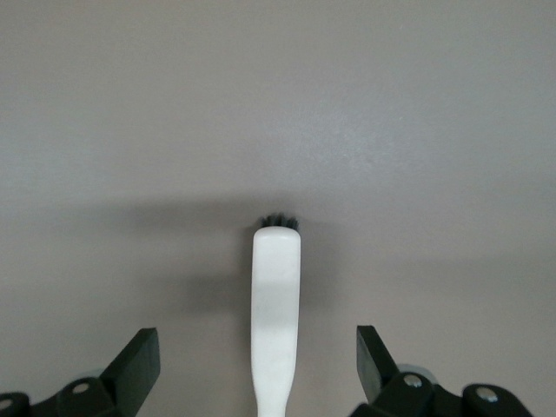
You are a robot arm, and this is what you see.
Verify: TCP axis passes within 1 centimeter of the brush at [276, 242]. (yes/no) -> no
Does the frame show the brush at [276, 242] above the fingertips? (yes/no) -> yes
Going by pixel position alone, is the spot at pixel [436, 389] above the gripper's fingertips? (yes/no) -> no
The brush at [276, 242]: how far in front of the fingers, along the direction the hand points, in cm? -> 10.5 centimeters
